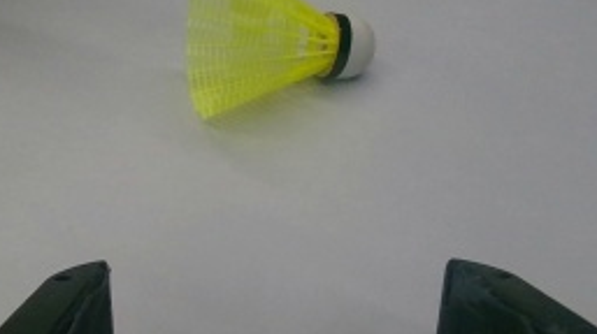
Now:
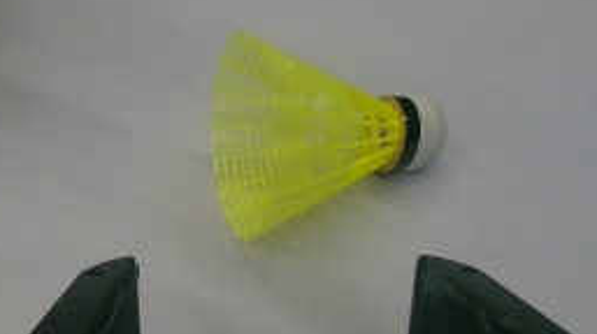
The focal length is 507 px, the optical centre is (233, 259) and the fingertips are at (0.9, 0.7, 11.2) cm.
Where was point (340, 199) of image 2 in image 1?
[290, 101]
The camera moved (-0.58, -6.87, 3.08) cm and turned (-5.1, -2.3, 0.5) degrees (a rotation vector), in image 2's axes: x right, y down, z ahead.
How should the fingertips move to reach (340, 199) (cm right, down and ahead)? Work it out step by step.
Same point in image 1: (290, 101)
Lens distortion: small
Without the rotation = (290, 101) rotated by (5.1, 2.3, -0.5) degrees = (311, 48)
Disparity in y = 48 - 199 = -151 px
Pixels from centre = 48 - 259 = -211 px
Depth = (focal length * move down - pixels from centre * move ahead) / disparity = (507 * (-6.87) - (-211) * 3.08) / (-151) = (-3483.09 - (-649.88)) / (-151) = -2833.21 / (-151) = 18.8 cm
Right of the camera = (x - centre x) * depth / focal length = (340 - 233) * 18.8 / 507 = 4.0 cm
Down from the camera = (y - centre y) * depth / focal length = (199 - 259) * 18.8 / 507 = -2.2 cm
Offset = (right, down, depth) - fingertips = (4.0, -2.2, 18.8) - (0.9, 0.7, 11.2) = (3.1, -2.9, 7.6) cm
Between the fingers? no
